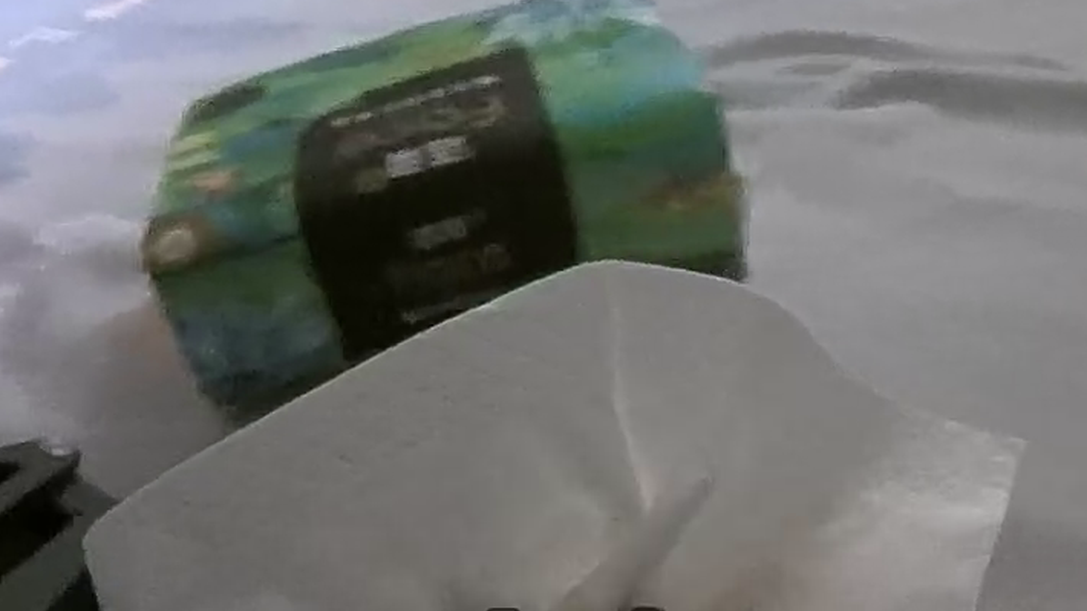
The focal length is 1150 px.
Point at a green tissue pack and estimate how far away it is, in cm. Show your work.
Location: (345, 199)
Edge pixels: (148, 272), (720, 112)
Apparent span = √((720 − 148)² + (272 − 112)²) = 594 px
Actual span ≈ 12.6 cm
Depth = focal length × actual span / apparent span = 1150 × 12.6 / 594 = 24.4 cm
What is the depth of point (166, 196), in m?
0.248
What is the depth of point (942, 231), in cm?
26.4
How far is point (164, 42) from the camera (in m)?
0.532
